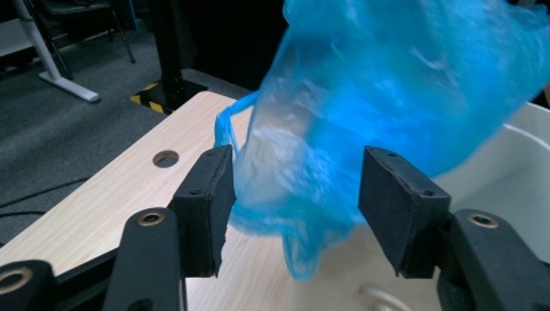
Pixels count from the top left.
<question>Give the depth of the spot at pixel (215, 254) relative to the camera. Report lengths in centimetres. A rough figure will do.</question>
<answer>8</answer>
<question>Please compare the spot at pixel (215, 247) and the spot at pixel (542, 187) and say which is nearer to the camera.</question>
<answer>spot at pixel (215, 247)</answer>
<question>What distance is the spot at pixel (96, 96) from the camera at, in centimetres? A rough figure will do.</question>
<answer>170</answer>
